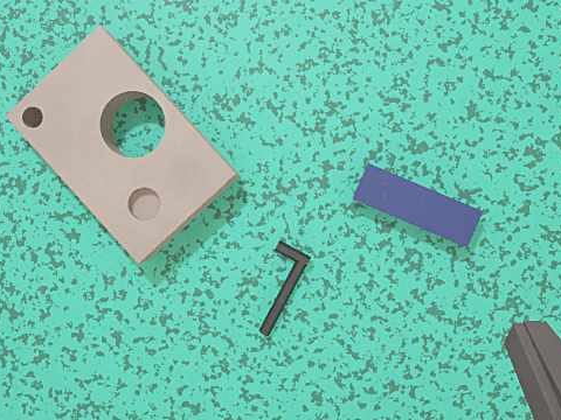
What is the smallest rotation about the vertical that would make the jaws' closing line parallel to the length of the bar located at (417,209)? Approx. 23°.
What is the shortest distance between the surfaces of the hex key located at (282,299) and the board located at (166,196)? Approx. 0.042 m.
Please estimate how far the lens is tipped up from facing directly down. Approx. 3°.
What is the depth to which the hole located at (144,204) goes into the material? Approx. 0.005 m.
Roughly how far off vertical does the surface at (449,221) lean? Approx. 90°.
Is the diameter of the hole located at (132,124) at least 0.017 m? Yes.
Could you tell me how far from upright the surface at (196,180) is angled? Approx. 90°.
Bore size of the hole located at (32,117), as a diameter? Approx. 0.012 m.
